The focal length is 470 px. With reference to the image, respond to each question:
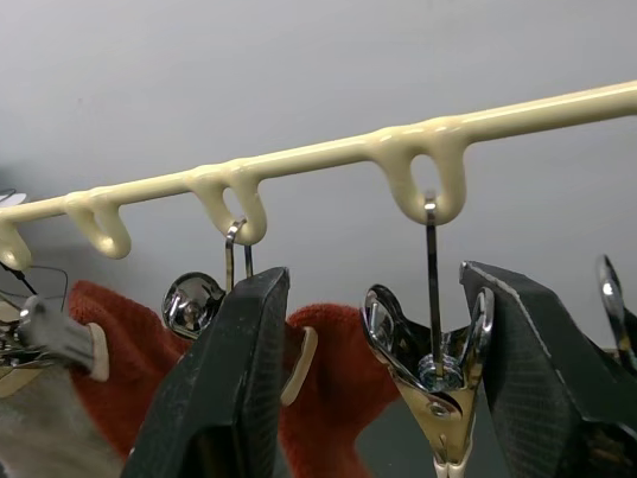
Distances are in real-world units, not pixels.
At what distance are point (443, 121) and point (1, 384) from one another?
0.154 meters

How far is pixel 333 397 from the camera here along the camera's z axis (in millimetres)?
127

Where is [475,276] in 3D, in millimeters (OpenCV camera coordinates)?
(33, 8, 96)

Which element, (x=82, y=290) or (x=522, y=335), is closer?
(x=522, y=335)

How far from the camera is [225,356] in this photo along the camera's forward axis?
0.229 ft

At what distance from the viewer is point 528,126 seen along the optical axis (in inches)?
3.41

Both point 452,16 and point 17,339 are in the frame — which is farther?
point 452,16

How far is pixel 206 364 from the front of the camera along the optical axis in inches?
2.71

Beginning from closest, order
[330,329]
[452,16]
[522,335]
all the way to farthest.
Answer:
[522,335] → [330,329] → [452,16]

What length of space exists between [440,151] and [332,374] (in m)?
0.064

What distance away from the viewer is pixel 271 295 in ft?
0.282

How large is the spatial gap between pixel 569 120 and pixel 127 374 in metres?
0.141

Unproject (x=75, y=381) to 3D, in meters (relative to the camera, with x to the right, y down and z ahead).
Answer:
(-0.074, 0.044, 0.144)

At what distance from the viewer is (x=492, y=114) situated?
0.086 m

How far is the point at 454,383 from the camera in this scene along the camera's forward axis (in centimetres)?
8.0

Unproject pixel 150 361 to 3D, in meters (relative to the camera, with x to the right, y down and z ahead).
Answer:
(-0.056, 0.041, 0.157)

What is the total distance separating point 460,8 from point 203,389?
73.4 cm

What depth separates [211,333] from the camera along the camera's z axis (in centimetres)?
7.5

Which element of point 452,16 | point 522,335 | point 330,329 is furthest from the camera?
point 452,16

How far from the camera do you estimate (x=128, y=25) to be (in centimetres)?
80.2

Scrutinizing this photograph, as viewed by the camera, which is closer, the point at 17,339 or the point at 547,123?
the point at 547,123

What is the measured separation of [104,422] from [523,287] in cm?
12.8

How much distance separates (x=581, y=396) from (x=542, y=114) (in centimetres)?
5.1
